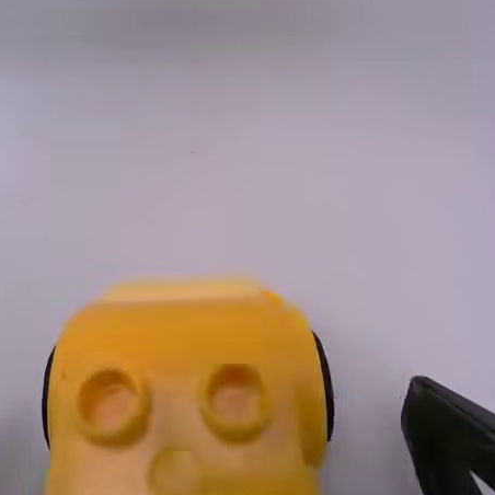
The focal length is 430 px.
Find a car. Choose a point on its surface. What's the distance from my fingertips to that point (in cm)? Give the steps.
Where the fingertips would meet: pixel (195, 403), depth ≈ 9.5 cm
Car: pixel (185, 417), depth ≈ 7.5 cm
Ahead = object depth - fingertip depth = 7.5 - 9.5 = -2.0 cm
Right of the fingertips ≈ -0.2 cm
Down from the fingertips ≈ -0.5 cm
Straight-line distance = √(ahead² + right² + down²) = √((-2.0)² + (-0.2)² + (-0.5)²) = 2.1 cm
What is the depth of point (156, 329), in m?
0.085
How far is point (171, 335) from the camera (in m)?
0.084
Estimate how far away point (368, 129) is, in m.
0.180
